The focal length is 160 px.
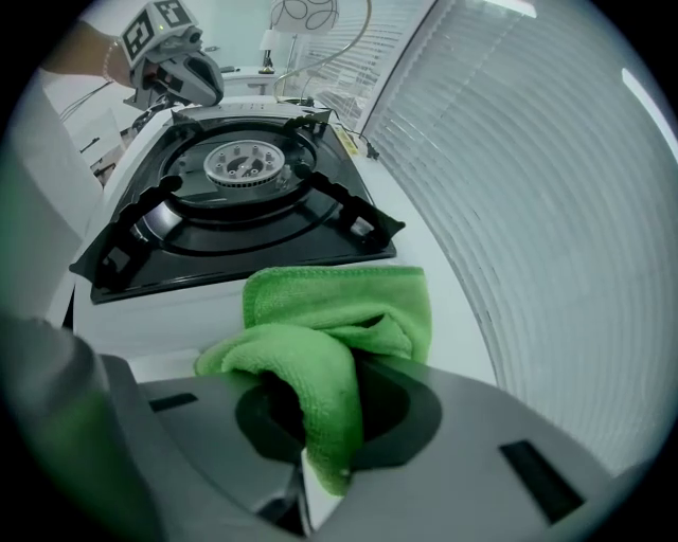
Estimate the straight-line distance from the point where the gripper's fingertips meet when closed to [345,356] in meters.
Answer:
0.024

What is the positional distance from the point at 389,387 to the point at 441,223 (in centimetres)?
32.1

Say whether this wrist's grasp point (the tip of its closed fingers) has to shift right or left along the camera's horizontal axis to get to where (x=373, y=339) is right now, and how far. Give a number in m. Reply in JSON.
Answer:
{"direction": "right", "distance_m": 0.026}

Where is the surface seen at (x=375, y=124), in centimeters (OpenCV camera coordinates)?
(9.5, -40.2, 34.2)

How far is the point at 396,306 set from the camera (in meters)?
0.097

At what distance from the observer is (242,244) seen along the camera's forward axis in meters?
0.080

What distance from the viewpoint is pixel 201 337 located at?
6.1cm

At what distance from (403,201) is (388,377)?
322mm

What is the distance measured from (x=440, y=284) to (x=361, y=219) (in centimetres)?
21.1

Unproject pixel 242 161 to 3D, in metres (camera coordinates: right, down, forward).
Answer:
(-0.088, -0.097, 0.112)

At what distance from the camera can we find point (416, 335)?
3.85 inches

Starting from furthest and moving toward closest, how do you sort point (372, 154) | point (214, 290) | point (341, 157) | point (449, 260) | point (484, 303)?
point (372, 154)
point (449, 260)
point (484, 303)
point (341, 157)
point (214, 290)

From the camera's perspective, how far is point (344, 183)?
0.407 ft

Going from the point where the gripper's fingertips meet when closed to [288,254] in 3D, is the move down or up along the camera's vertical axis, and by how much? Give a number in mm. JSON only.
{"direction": "up", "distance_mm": 62}

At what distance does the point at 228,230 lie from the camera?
80 millimetres

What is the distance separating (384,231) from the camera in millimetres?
104

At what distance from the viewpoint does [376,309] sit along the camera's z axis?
9.4cm

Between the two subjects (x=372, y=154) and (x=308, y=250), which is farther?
(x=372, y=154)

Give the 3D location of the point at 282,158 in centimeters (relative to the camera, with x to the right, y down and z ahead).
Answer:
(-5.1, -9.7, 11.7)

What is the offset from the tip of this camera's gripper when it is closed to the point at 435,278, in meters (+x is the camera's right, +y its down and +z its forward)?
(0.165, -0.039, 0.137)

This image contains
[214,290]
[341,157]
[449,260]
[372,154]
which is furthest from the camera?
[372,154]

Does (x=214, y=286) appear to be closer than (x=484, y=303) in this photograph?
Yes

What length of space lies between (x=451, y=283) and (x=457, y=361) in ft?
0.440

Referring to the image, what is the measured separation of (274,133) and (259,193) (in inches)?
3.84

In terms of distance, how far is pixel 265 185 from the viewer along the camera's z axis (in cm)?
10.2

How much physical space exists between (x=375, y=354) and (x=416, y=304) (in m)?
0.042

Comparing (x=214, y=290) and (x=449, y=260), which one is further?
(x=449, y=260)
